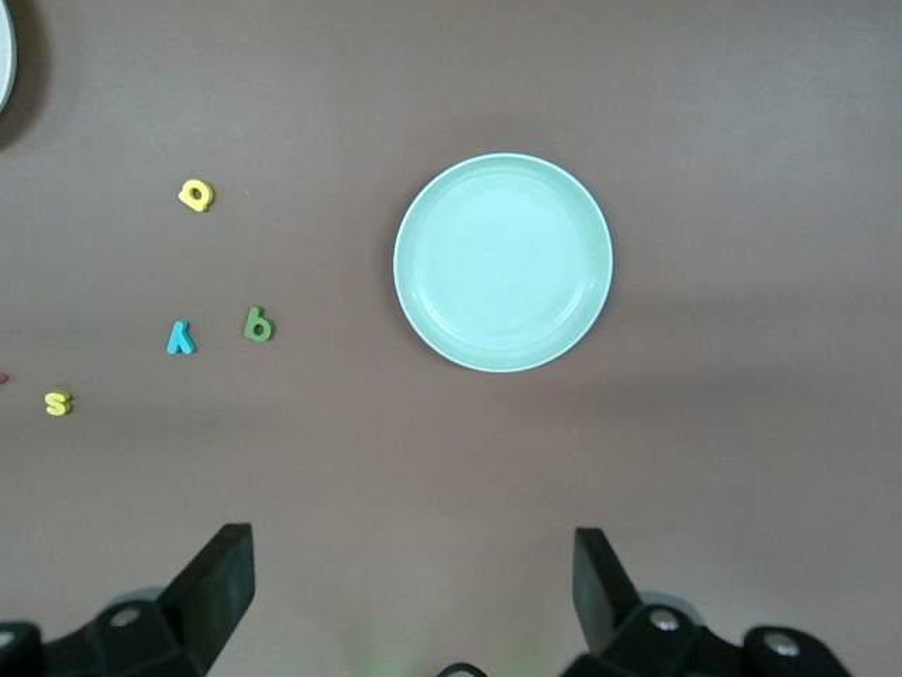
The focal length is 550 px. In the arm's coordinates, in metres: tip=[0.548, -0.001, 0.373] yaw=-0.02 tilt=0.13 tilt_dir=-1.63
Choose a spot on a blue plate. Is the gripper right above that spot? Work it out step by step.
Blue plate: at (505, 257)
Spot straight below the gripper: (441, 310)
Gap right in the picture ≈ 0.061 m
Gap up in the picture ≈ 0.049 m
Picture right, in the arm's axes = (cos(yaw), sin(yaw)) = (cos(-0.02), sin(-0.02)) = (1.000, -0.020)
Picture up, in the arm's axes = (-sin(yaw), cos(yaw)) = (0.020, 1.000)
Move = gap right × picture right + gap up × picture up = 0.061 × (1.000, -0.020) + 0.049 × (0.020, 1.000) = (0.062, 0.048) m
Goal = tip + move = (0.548, -0.001) + (0.062, 0.048) = (0.610, 0.047) m
Distance to move = √(0.062² + 0.048²) = 0.078 m
Lined up (within 0.02 m)? 0.078 ≥ 0.02, so no
